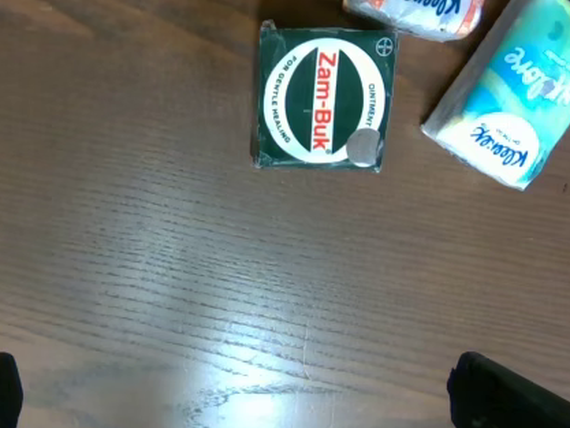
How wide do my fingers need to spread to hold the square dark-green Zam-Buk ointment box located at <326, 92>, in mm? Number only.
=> 59
